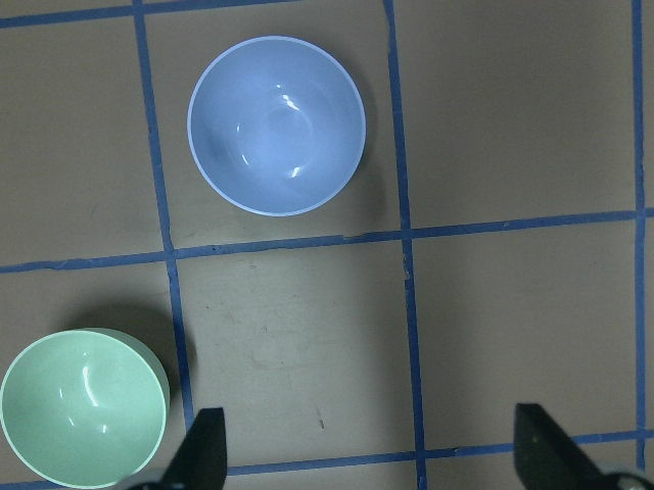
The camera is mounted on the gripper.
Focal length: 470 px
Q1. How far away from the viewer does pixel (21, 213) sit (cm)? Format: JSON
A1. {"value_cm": 47.3}

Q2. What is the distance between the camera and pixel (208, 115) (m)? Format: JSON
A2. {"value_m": 0.417}

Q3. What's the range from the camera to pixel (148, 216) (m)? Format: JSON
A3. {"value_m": 0.475}

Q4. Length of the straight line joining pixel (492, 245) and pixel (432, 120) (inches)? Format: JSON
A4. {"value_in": 5.5}

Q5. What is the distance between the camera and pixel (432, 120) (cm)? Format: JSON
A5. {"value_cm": 46.9}

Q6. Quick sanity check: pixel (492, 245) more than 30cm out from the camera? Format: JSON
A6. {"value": true}

